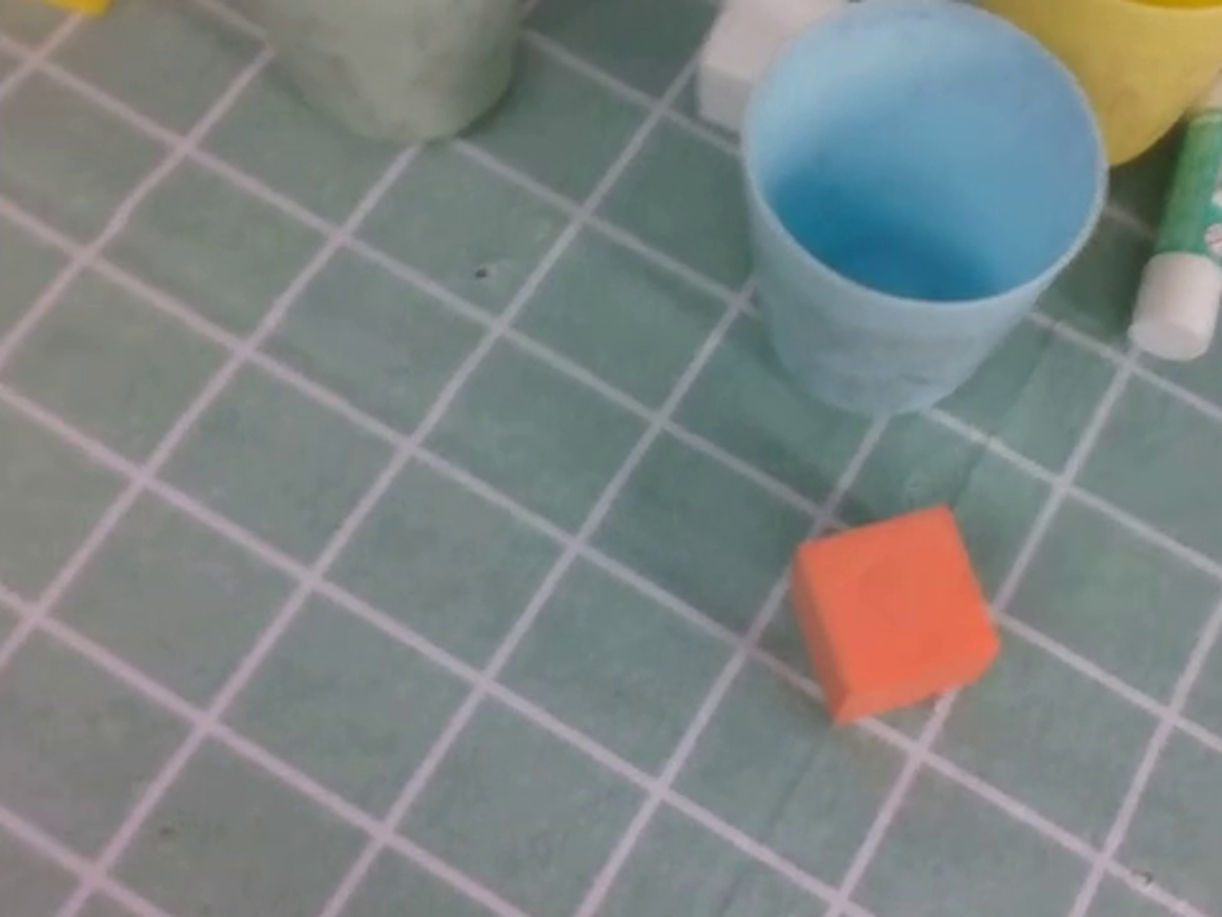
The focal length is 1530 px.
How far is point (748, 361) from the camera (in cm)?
40.5
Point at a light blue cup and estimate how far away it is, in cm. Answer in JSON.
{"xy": [923, 146], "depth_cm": 38.2}
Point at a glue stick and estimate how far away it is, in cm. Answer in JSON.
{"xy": [1182, 290], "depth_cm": 40.3}
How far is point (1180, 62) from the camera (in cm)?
37.8
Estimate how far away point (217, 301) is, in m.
0.40
